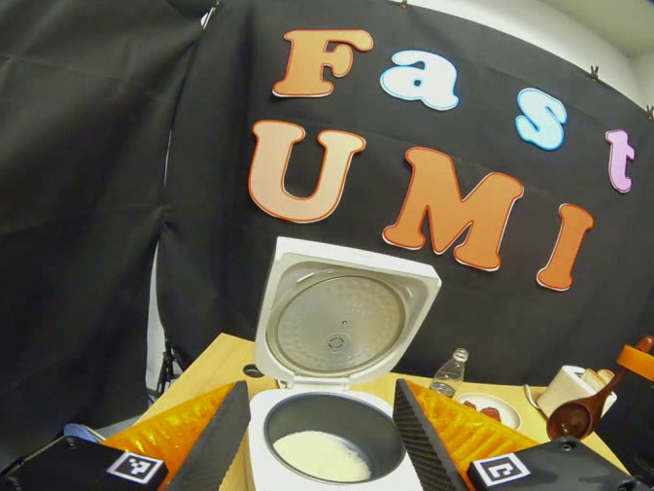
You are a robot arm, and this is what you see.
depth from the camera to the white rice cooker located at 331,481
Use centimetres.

approximately 23.8 centimeters

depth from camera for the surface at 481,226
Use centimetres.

approximately 78.5 centimeters

